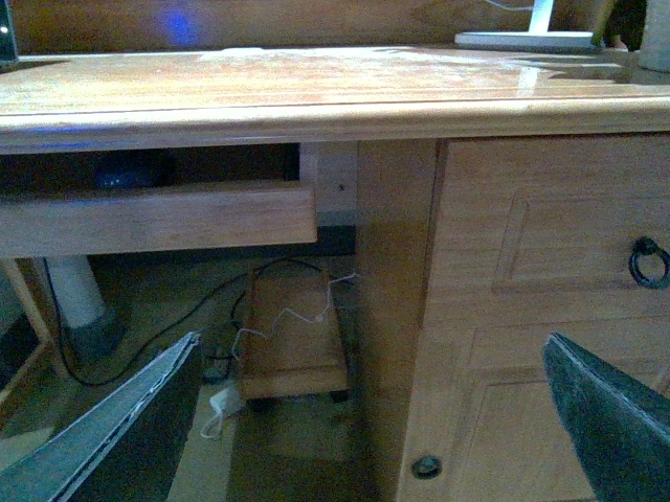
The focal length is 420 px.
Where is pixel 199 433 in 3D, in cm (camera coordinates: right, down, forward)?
(-32.9, 43.1, 100.4)

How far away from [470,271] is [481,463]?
342 mm

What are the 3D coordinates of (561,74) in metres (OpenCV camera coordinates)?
(0.234, -0.188, 0.428)

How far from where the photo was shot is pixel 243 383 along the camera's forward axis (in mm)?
1040

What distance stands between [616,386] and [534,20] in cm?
81.3

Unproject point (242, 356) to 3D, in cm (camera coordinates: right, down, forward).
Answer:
(-24.8, 26.7, 111.0)

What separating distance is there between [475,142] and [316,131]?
0.126 meters

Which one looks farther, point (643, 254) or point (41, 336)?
point (41, 336)

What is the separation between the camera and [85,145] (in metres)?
0.296

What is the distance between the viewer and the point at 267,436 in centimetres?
99.3

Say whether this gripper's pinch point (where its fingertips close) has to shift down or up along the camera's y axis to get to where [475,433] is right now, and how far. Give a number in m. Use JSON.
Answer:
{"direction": "down", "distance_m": 0.211}

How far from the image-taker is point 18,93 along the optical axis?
1.197 feet

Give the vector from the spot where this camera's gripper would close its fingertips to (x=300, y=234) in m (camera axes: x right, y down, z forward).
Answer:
(-0.036, -0.040, 0.245)

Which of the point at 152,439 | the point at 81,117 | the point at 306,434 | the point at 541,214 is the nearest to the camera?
the point at 152,439

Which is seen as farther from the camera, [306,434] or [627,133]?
[306,434]

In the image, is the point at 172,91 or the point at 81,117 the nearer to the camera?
the point at 81,117

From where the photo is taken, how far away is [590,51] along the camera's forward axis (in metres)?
0.608

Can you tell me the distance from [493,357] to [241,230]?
12.36 inches

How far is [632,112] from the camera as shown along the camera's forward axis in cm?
31.6

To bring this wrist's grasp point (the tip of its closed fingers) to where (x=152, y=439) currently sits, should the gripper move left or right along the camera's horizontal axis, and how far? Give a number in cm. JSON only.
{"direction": "left", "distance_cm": 4.2}

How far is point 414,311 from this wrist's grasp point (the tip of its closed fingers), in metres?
0.370

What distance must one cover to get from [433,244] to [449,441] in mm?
314

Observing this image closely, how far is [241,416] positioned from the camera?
105.2 centimetres

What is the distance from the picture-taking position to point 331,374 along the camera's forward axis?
1057mm

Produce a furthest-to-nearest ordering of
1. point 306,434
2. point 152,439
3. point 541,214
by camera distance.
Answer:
point 306,434 > point 541,214 > point 152,439

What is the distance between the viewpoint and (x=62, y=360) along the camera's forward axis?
4.004ft

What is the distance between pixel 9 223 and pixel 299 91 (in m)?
0.249
